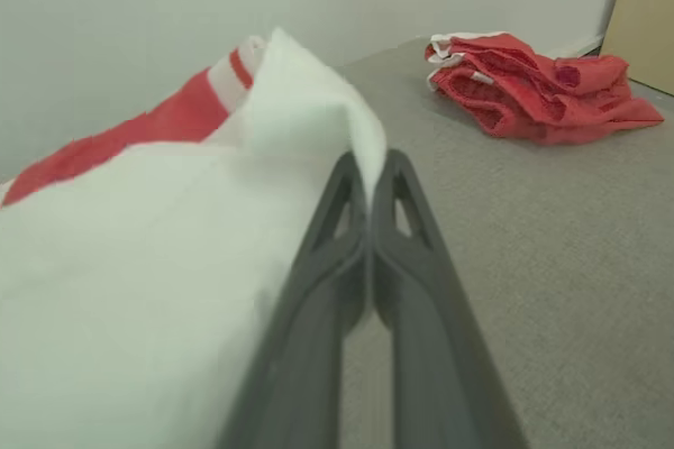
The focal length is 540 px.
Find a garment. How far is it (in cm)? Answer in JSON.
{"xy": [544, 99], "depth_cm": 40.3}
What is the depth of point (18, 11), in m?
0.426
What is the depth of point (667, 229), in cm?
35.3
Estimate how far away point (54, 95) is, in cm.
47.3
